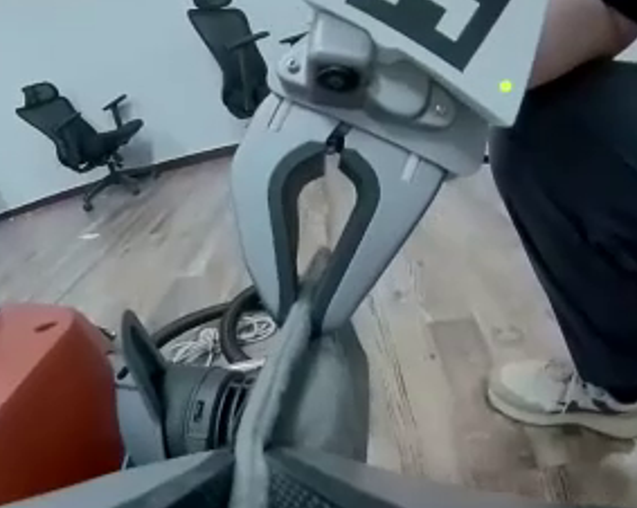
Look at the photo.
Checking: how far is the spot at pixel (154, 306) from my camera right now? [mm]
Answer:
The camera is 894 millimetres from the spot at pixel (154, 306).
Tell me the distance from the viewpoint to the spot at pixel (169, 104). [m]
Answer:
I'd say 2.367 metres.
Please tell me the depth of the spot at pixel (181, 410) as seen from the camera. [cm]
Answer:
Maybe 12.9 centimetres.
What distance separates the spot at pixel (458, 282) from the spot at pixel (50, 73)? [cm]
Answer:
It comes to 322.7 centimetres.
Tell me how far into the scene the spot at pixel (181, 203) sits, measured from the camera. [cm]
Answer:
It's about 174.6 centimetres away.
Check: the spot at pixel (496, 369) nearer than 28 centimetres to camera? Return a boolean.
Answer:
False
